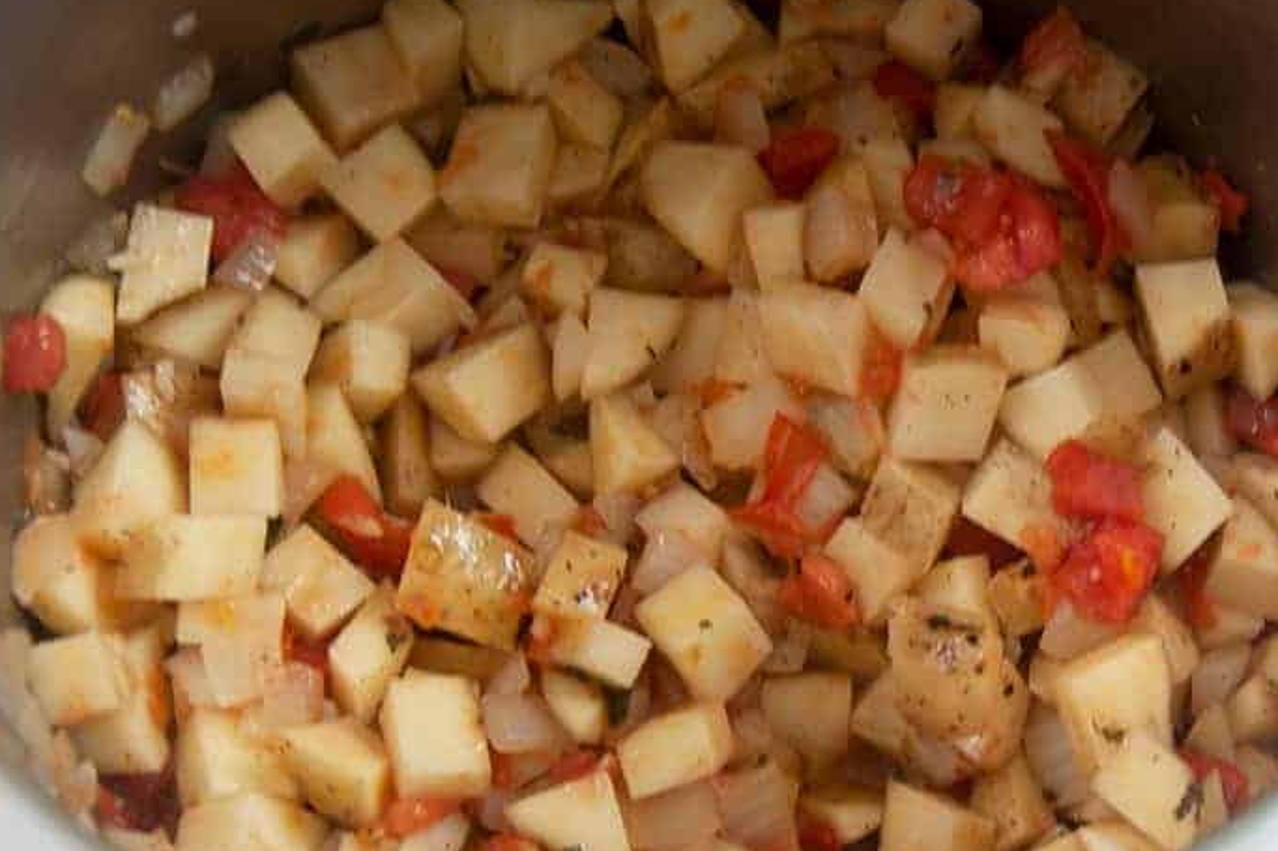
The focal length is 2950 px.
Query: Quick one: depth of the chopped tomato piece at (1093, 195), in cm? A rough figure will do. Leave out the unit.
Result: 49
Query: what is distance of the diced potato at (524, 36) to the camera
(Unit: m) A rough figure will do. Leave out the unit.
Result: 0.49
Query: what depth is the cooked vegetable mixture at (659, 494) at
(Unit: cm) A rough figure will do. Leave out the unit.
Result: 47
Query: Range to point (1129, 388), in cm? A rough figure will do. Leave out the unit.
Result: 48
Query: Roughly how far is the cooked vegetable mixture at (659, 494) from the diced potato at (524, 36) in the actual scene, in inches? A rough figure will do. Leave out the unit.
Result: 3
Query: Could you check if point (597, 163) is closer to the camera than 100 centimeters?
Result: Yes.
